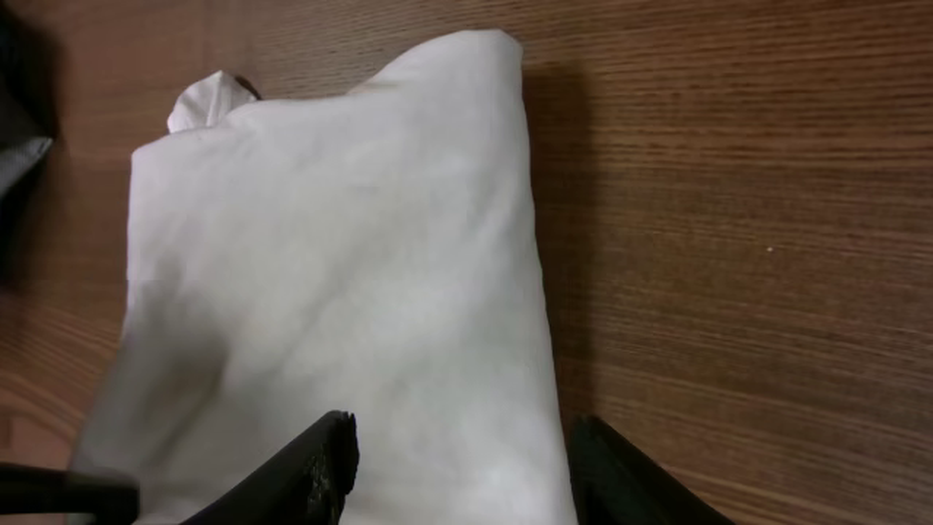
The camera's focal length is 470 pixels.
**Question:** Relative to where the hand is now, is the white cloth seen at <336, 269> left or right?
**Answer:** left

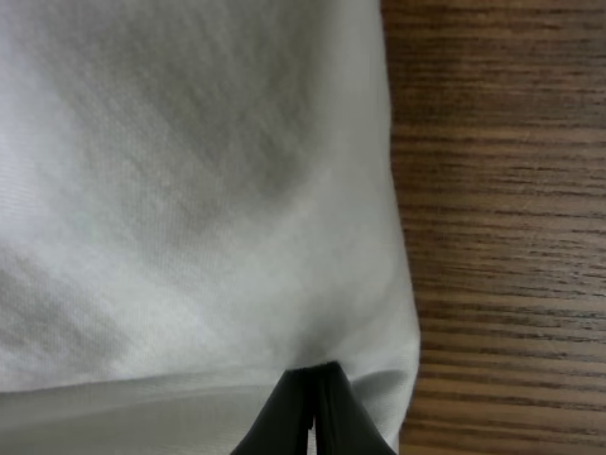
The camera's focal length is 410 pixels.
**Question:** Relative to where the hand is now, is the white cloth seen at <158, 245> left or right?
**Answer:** left

